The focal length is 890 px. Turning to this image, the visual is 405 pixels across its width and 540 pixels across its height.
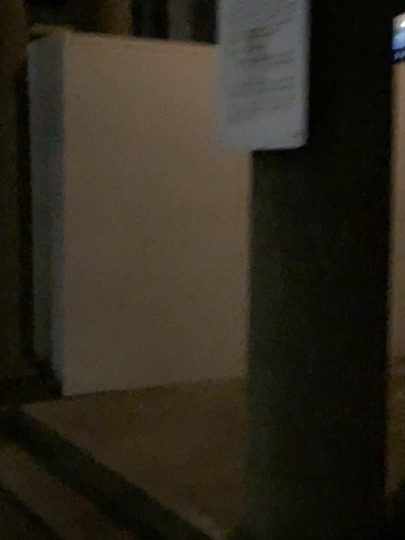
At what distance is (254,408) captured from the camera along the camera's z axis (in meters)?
2.59

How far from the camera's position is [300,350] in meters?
2.47

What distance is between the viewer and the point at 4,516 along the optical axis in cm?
385

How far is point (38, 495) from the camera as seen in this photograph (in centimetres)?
408

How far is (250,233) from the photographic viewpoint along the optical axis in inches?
101

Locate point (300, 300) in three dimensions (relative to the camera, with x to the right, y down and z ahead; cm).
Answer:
(27, 8, 246)

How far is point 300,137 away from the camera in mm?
2395

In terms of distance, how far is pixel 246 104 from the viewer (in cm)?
248

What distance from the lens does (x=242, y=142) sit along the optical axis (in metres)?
2.50

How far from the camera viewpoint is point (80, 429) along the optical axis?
4.68 m

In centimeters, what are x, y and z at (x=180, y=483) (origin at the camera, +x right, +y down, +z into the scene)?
(-10, 91, 379)
